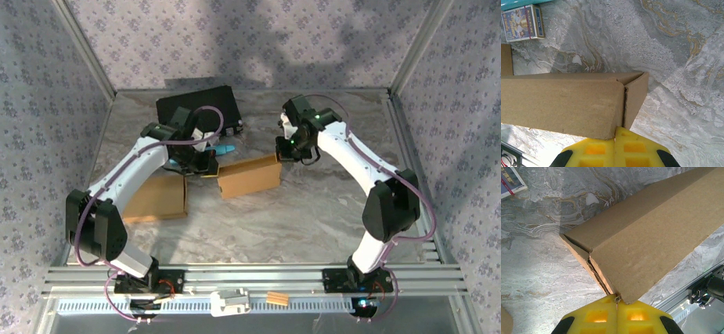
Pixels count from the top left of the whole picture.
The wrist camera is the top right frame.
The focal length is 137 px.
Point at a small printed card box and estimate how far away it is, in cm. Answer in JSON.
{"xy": [522, 22], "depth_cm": 26.3}
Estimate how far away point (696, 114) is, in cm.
21.0
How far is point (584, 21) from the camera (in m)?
0.241
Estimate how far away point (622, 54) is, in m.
0.230
